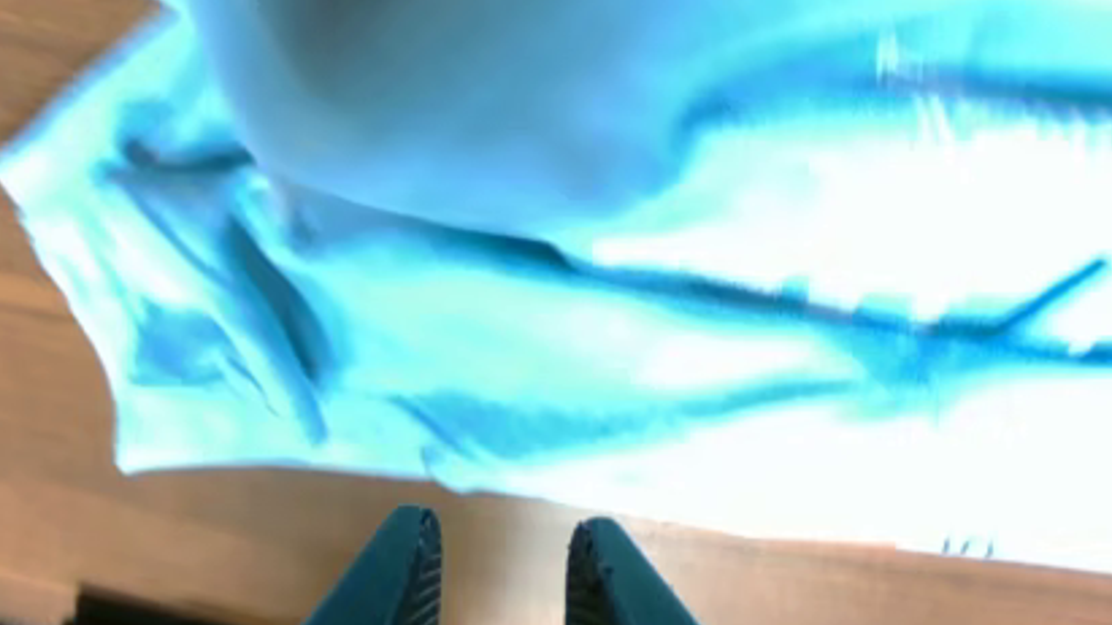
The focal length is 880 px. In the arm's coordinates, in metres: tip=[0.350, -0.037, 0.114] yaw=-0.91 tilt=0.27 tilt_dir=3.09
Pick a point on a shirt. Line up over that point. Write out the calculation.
Shirt: at (861, 215)
Where the gripper would land: (602, 87)
Offset right in the picture ≈ 0.058 m
Offset up in the picture ≈ -0.028 m
Picture right, in the arm's axes = (cos(yaw), sin(yaw)) = (cos(-0.91), sin(-0.91)) = (0.614, -0.790)
Picture up, in the arm's axes = (-sin(yaw), cos(yaw)) = (0.790, 0.614)
Move = offset right × picture right + offset up × picture up = 0.058 × (0.614, -0.790) + (-0.028) × (0.790, 0.614) = (0.013, -0.063) m
Target = tip + move = (0.350, -0.037) + (0.013, -0.063) = (0.363, -0.100) m
Distance to move = √(0.013² + (-0.063)²) = 0.064 m
Already lined up (within 0.02 m)? 0.064 ≥ 0.02, so no
